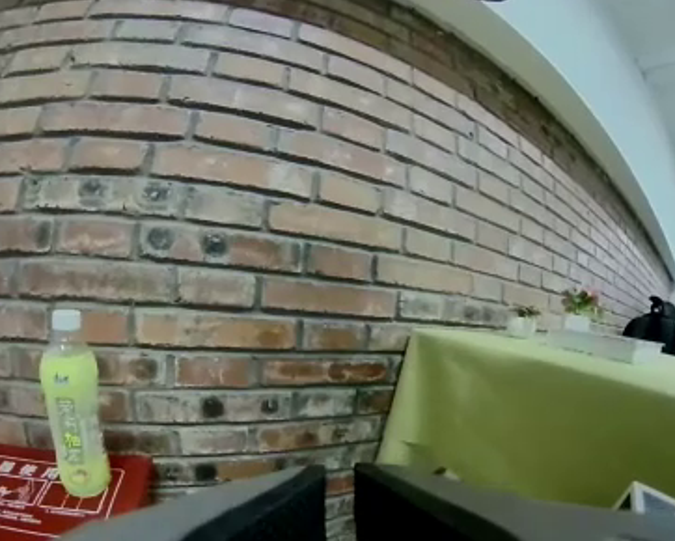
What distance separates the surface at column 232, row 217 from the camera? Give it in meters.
0.391 metres
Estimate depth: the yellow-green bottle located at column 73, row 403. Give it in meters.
0.200 metres
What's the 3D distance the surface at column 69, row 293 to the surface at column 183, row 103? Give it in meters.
0.313 metres
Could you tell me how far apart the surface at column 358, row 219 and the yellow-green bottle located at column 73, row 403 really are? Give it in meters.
0.459 metres
